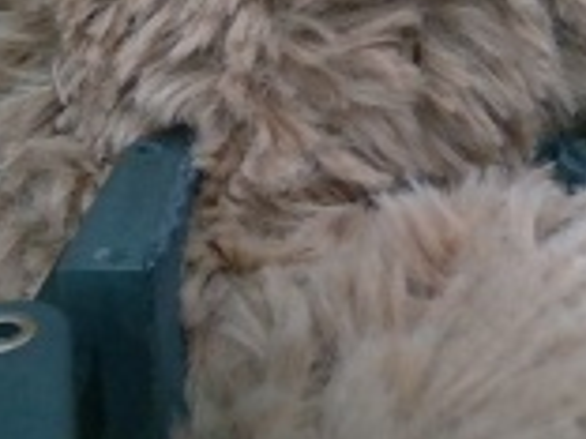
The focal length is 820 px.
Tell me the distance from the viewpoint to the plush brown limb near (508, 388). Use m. 0.068 m.
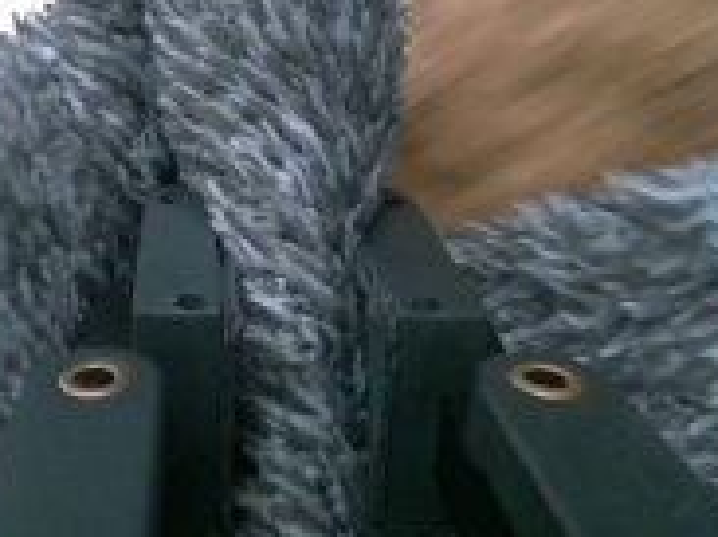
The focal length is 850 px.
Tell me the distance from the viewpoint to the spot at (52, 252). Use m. 0.112 m.
